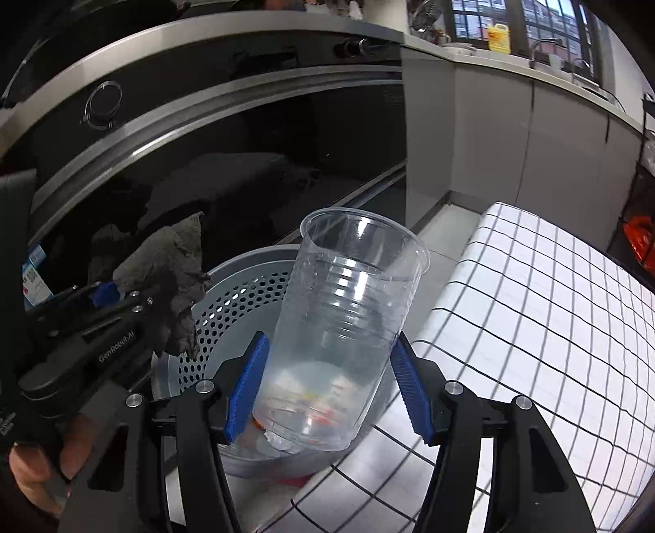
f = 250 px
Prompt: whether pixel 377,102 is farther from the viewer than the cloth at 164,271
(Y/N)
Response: Y

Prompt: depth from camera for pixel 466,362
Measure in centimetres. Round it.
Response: The depth is 20 cm.

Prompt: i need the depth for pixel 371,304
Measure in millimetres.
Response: The camera is 100 mm from pixel 371,304.

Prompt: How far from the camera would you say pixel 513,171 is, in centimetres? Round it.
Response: Somewhere near 81 cm.

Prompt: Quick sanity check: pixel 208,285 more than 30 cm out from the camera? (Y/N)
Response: N

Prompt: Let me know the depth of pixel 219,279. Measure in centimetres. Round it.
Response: Its depth is about 31 cm.

